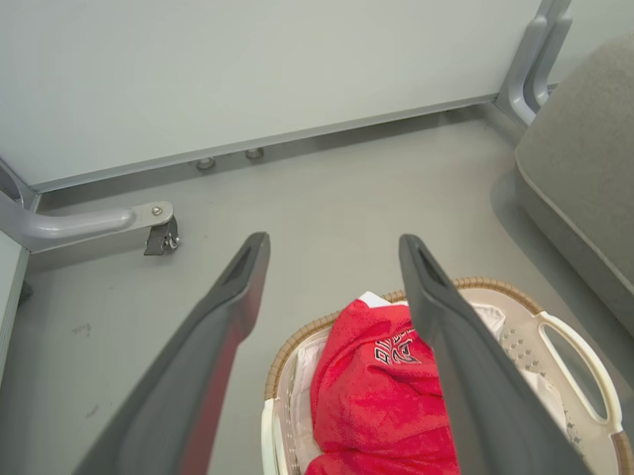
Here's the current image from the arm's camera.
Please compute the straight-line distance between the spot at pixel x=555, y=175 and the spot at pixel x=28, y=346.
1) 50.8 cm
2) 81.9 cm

2)

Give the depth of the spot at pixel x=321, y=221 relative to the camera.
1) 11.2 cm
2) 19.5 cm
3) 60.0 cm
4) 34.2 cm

3)

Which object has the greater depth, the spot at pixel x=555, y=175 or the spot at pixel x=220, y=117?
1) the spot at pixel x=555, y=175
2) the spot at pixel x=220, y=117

2)

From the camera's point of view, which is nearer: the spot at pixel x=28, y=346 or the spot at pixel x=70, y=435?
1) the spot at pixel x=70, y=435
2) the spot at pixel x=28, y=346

1)

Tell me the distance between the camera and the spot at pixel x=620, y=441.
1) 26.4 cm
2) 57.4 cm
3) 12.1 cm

1)

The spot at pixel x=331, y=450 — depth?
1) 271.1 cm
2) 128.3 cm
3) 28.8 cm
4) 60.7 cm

3)

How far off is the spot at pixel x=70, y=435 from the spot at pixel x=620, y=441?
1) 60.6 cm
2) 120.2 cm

1)

